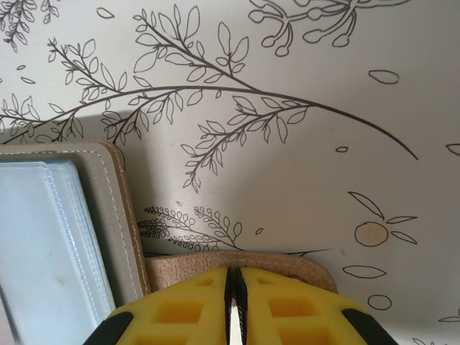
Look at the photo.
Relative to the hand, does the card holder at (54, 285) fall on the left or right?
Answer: left
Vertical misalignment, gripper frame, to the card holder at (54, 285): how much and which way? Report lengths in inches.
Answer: 0.3 down
